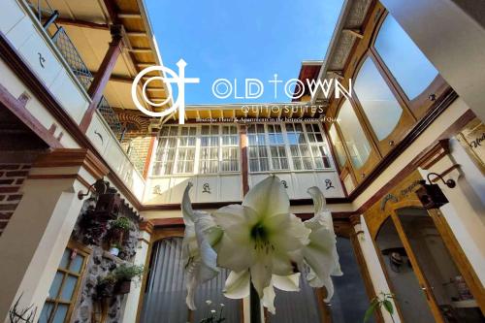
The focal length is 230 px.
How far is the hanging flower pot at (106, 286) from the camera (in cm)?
320.3
